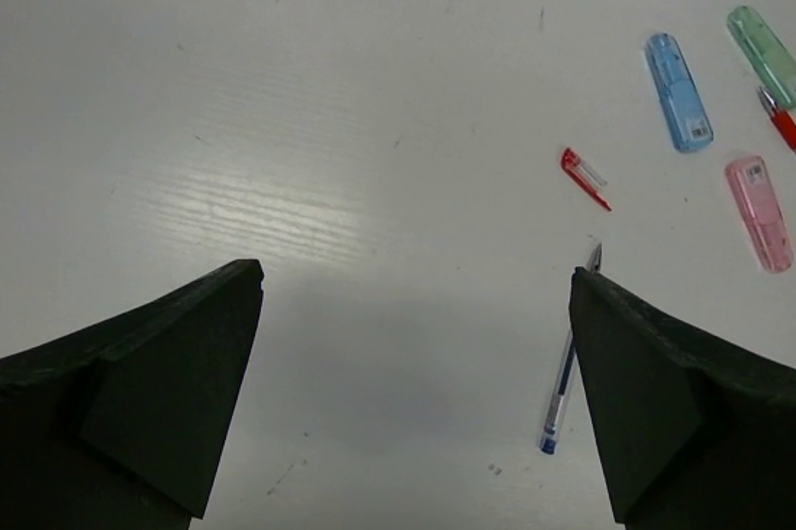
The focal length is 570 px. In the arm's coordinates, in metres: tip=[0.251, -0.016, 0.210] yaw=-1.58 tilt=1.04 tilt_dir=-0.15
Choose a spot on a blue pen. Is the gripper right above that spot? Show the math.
Blue pen: at (561, 388)
Spot straight below the gripper: (349, 286)
Error right in the image ≈ 0.136 m
Error up in the image ≈ -0.063 m
Image right, in the arm's axes = (cos(yaw), sin(yaw)) = (cos(-1.58), sin(-1.58)) = (-0.009, -1.000)
Image up, in the arm's axes = (-sin(yaw), cos(yaw)) = (1.000, -0.009)
Move = error right × image right + error up × image up = 0.136 × (-0.009, -1.000) + (-0.063) × (1.000, -0.009) = (-0.064, -0.135) m
Target = tip + move = (0.251, -0.016) + (-0.064, -0.135) = (0.187, -0.151) m
Distance to move = √((-0.064)² + (-0.135)²) = 0.149 m
Lined up (within 0.02 m)? 0.149 ≥ 0.02, so no
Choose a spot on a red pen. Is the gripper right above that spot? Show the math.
Red pen: at (790, 132)
Spot straight below the gripper: (349, 286)
Error right in the image ≈ 0.315 m
Error up in the image ≈ 0.116 m
Image right, in the arm's axes = (cos(yaw), sin(yaw)) = (cos(-1.58), sin(-1.58)) = (-0.009, -1.000)
Image up, in the arm's axes = (-sin(yaw), cos(yaw)) = (1.000, -0.009)
Move = error right × image right + error up × image up = 0.315 × (-0.009, -1.000) + 0.116 × (1.000, -0.009) = (0.113, -0.316) m
Target = tip + move = (0.251, -0.016) + (0.113, -0.316) = (0.364, -0.332) m
Distance to move = √(0.113² + (-0.316)²) = 0.336 m
Lined up (within 0.02 m)? 0.336 ≥ 0.02, so no
